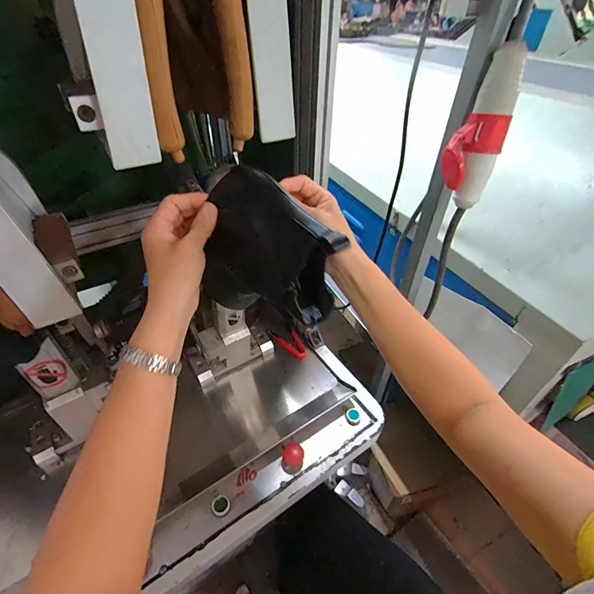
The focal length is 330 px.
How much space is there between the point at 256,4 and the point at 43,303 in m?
0.37

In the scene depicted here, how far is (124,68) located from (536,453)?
508 millimetres

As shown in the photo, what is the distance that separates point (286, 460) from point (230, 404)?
0.22 m

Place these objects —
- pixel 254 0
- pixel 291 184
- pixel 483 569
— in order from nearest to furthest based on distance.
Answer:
pixel 254 0 < pixel 291 184 < pixel 483 569

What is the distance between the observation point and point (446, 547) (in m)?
1.17

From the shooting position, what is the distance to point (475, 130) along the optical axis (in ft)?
1.46

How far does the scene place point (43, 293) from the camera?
1.159 ft

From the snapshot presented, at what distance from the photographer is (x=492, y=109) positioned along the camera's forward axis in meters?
0.44

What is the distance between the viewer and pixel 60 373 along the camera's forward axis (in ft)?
1.74

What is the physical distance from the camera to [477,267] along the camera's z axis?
2.243 feet

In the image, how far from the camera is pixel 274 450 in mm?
631

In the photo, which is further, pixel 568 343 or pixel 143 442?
pixel 568 343

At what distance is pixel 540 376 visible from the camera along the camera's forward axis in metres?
0.63

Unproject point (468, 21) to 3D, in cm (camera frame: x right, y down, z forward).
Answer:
(21.5, -34.5, 41.6)

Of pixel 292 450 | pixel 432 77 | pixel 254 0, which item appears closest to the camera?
pixel 254 0

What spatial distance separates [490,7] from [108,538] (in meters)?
0.66

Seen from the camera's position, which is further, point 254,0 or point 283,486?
point 283,486

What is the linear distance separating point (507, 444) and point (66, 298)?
19.34 inches

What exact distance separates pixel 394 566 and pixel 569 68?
1.51 meters

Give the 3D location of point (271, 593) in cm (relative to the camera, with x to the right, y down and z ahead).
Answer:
(-4.5, 52.6, 58.9)

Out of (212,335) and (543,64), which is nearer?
(212,335)

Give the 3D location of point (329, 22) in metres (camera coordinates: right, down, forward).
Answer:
(0.041, -0.346, 0.419)

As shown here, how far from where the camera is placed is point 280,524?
65.2 cm
